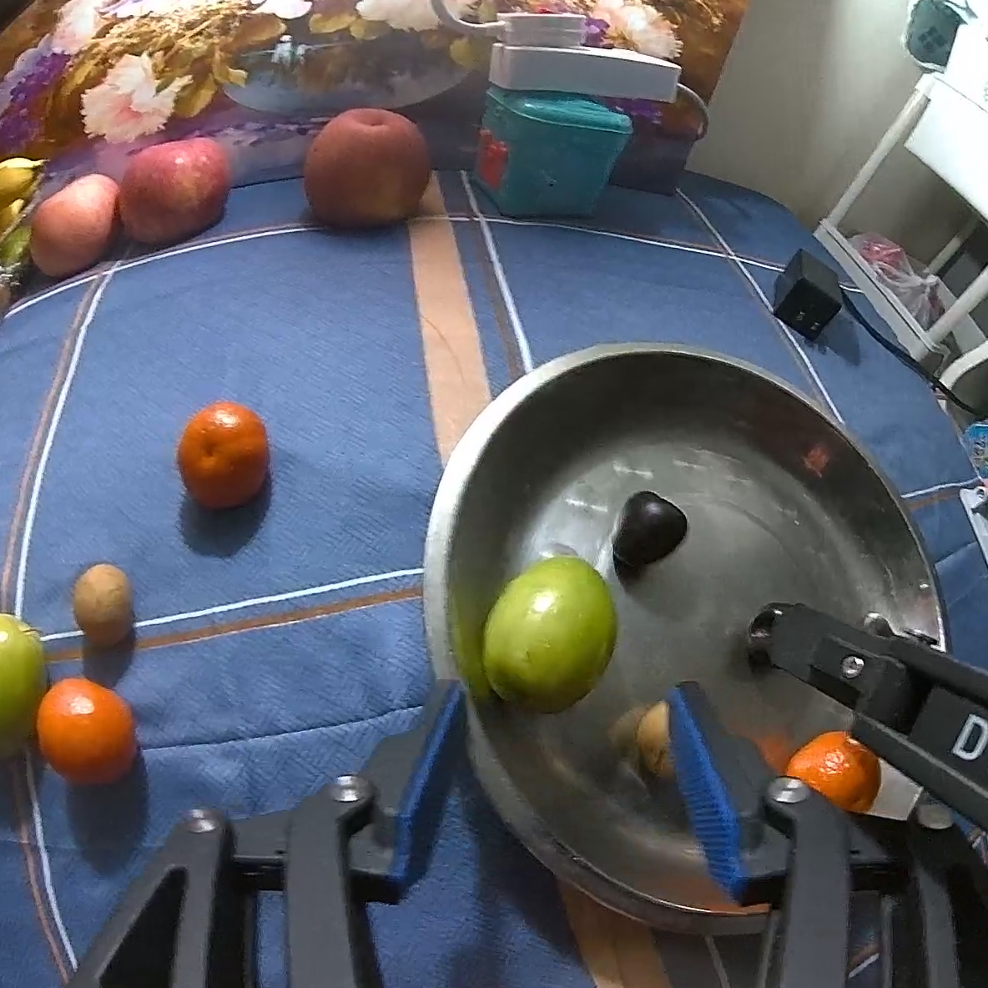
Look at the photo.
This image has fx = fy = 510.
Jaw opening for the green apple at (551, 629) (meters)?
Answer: About 0.038 m
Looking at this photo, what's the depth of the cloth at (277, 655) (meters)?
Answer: About 0.148 m
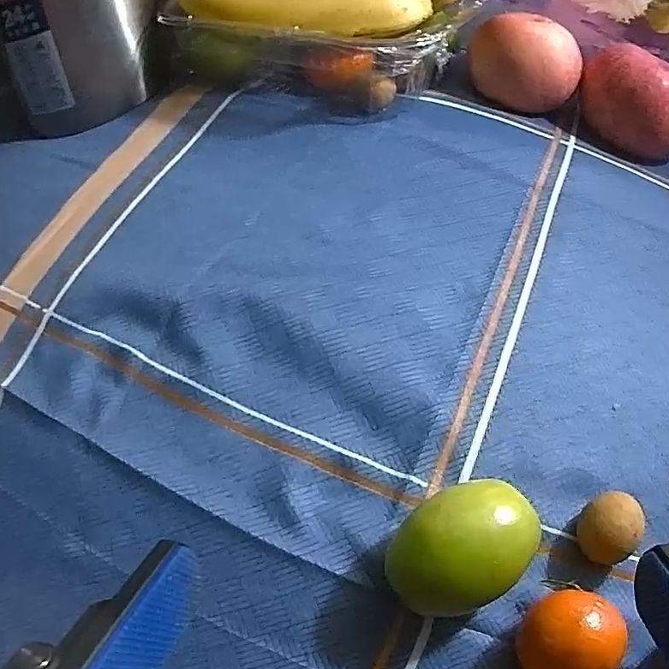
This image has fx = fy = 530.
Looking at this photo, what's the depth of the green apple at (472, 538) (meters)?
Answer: About 0.151 m
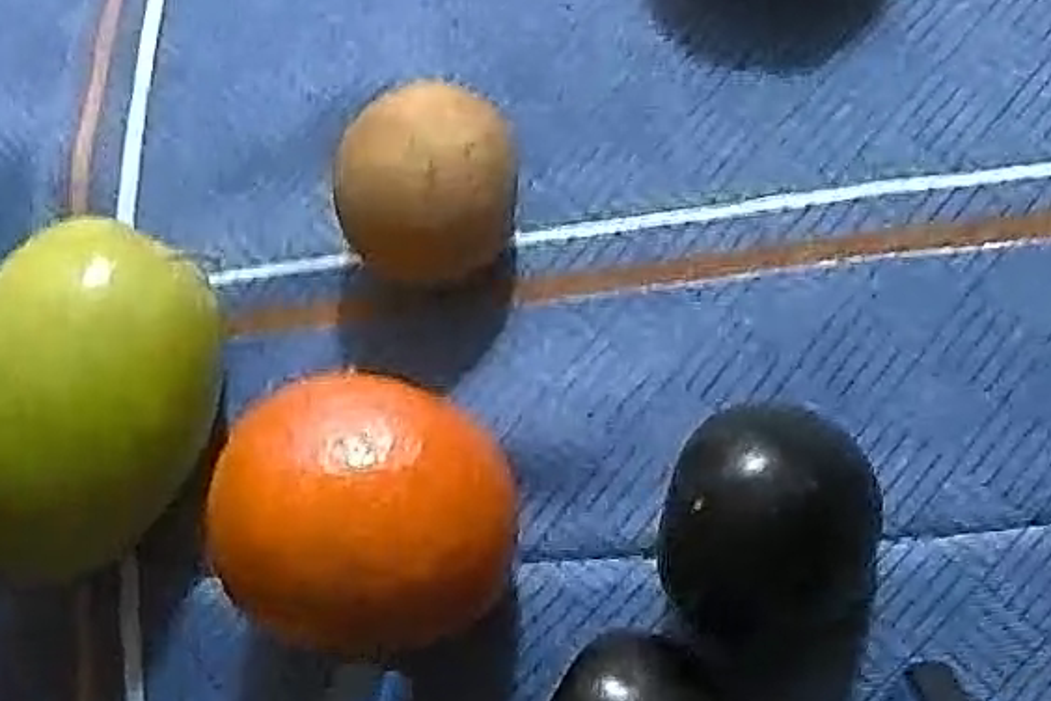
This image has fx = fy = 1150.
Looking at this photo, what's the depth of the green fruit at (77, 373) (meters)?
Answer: About 0.131 m
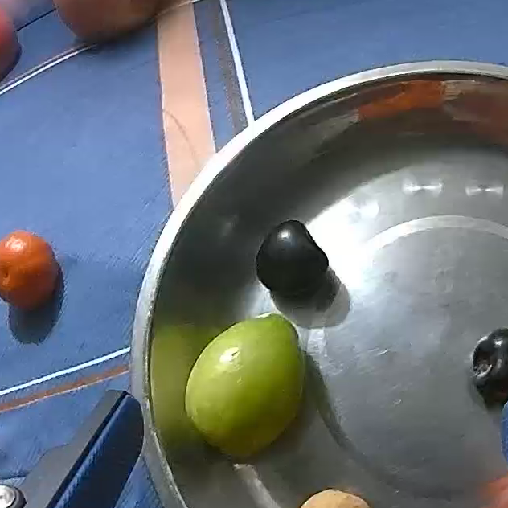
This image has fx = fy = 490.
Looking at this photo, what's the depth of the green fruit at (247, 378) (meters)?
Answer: About 0.158 m
